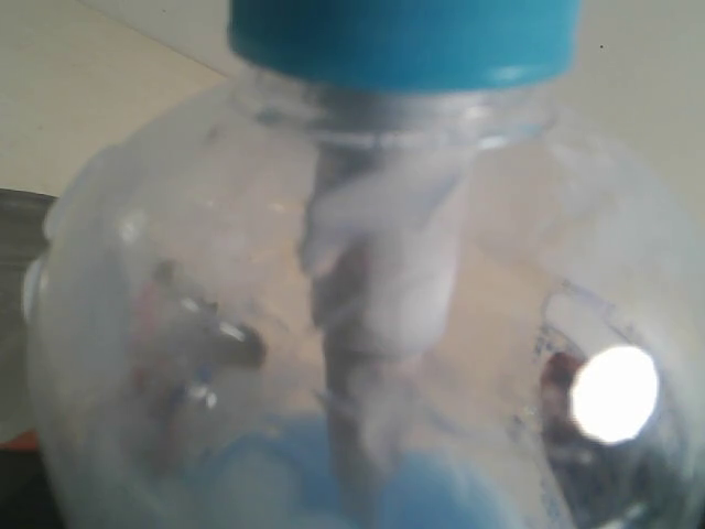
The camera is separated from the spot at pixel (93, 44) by 540 mm.
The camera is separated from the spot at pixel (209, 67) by 589 mm.
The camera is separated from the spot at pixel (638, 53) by 425 mm.
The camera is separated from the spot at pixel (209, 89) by 533 mm.
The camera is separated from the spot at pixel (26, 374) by 242 mm.
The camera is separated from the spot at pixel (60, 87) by 452 mm.
